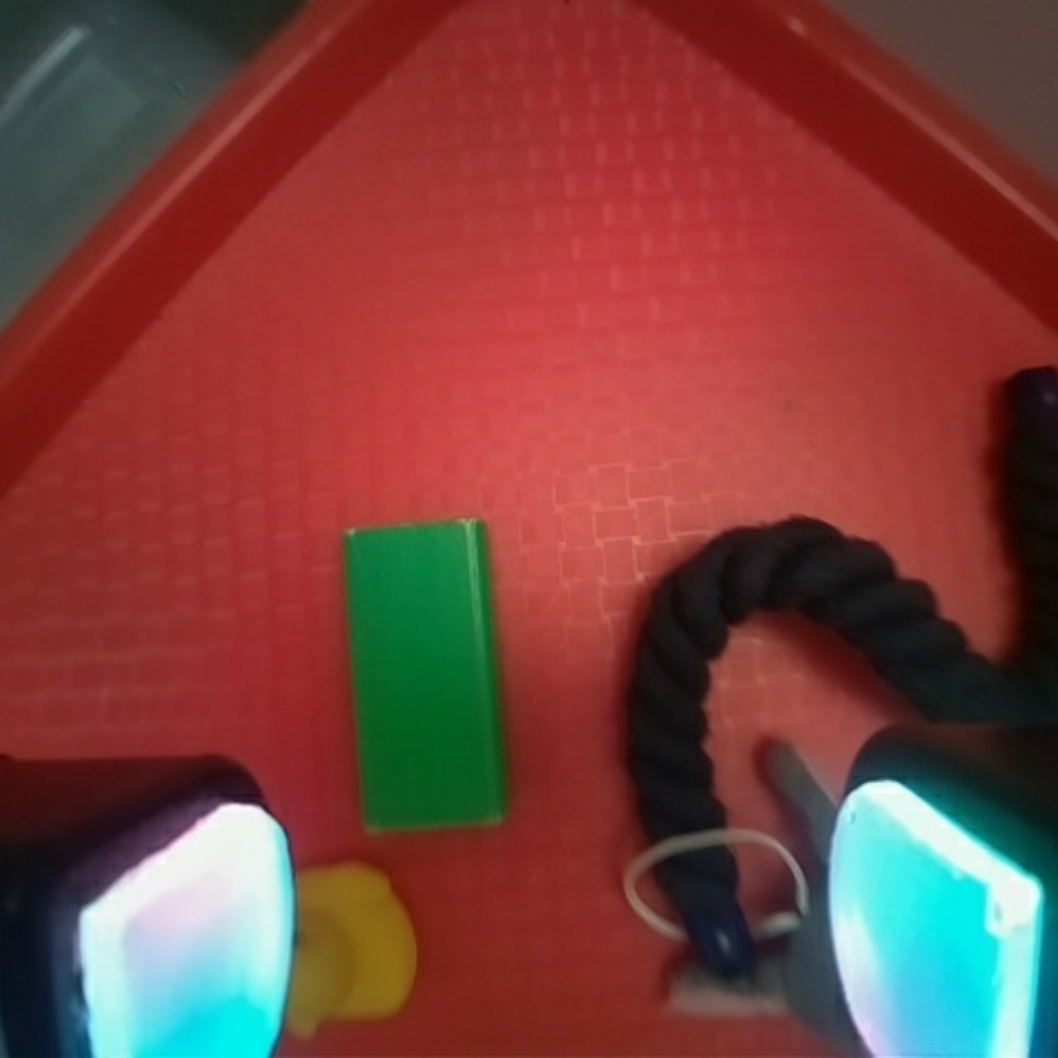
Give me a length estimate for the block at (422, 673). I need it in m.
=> Around 0.062 m, longest side.
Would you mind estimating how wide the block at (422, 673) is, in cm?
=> I'd say 3.1 cm.
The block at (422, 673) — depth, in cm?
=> Somewhere near 15.1 cm.
